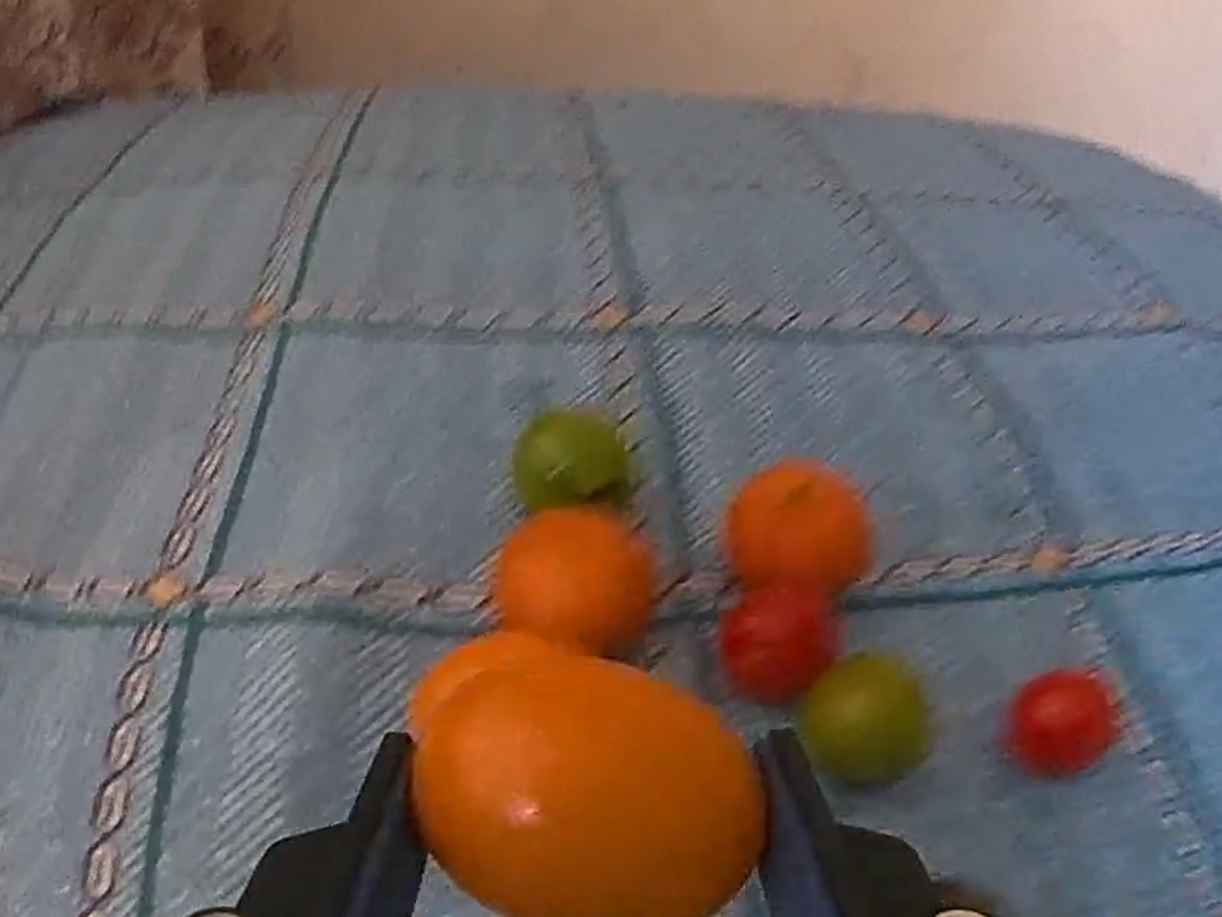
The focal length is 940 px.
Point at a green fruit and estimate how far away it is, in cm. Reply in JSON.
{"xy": [866, 710], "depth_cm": 19.6}
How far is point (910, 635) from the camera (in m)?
0.242
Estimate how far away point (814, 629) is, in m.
0.216
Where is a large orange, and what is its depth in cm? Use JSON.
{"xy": [585, 800], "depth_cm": 10.2}
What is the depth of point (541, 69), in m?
1.117
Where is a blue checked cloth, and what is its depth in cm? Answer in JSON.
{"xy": [61, 587], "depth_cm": 22.4}
